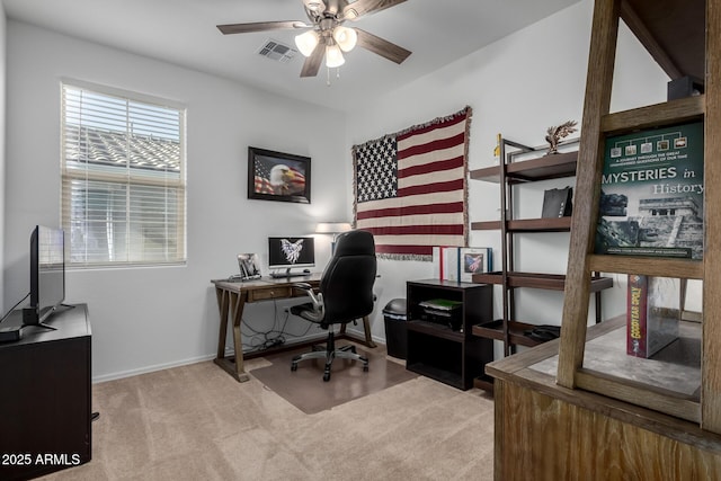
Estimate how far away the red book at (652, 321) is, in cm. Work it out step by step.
Edges: (648, 276), (646, 358)
True size ≈ 18.1 cm
Size in the image = √((648 - 646)² + (358 - 276)²) = 82 px
Focal length ≈ 370 px
Depth = focal length · true size / size in the image = 370 · 18.1 / 82 = 81.7 cm
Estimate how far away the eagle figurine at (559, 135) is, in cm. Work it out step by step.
Edges: (576, 120), (547, 153)
True size ≈ 27.7 cm
Size in the image = √((576 - 547)² + (153 - 120)²) = 44 px
Depth = focal length · true size / size in the image = 370 · 27.7 / 44 = 232.9 cm
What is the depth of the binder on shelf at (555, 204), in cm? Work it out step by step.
Edges: (556, 188), (556, 218)
True size ≈ 19.2 cm
Size in the image = 218 - 188 = 30 px
Depth = focal length · true size / size in the image = 370 · 19.2 / 30 = 236.8 cm
